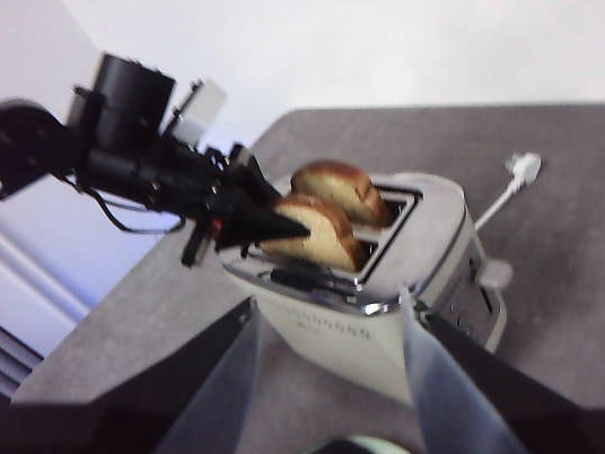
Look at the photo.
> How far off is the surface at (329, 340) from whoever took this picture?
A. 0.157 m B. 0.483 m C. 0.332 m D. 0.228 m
B
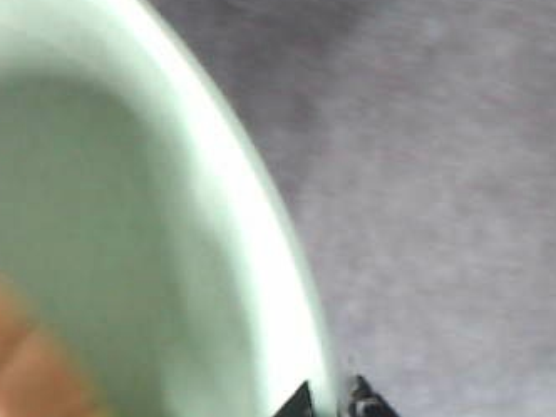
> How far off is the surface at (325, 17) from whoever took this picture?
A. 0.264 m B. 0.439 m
A
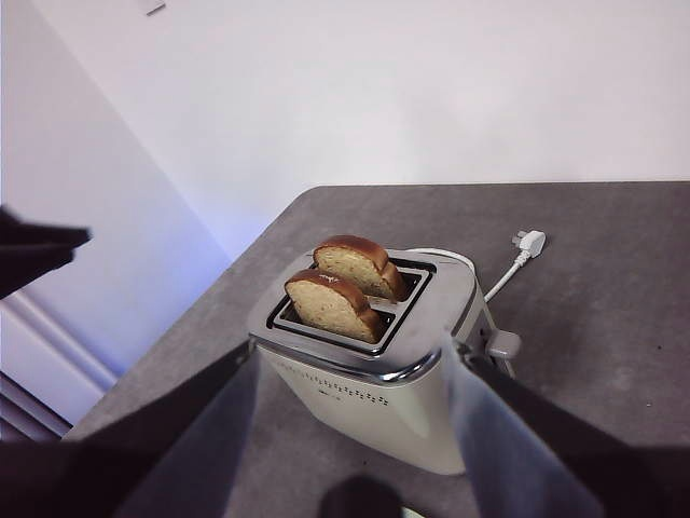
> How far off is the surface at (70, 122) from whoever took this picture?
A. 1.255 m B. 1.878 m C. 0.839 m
A
